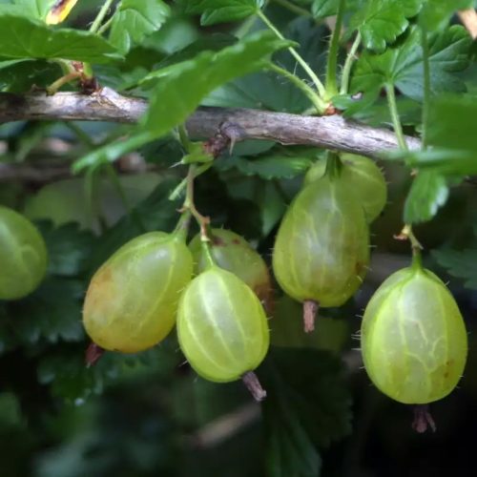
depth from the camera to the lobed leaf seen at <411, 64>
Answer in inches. 8.8in
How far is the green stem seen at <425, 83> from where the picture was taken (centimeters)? 19.6cm
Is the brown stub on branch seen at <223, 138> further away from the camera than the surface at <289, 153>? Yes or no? no
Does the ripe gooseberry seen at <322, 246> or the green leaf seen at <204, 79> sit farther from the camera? the ripe gooseberry
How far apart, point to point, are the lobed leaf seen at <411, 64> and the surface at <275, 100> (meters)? 0.046m
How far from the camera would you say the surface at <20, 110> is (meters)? 0.223m
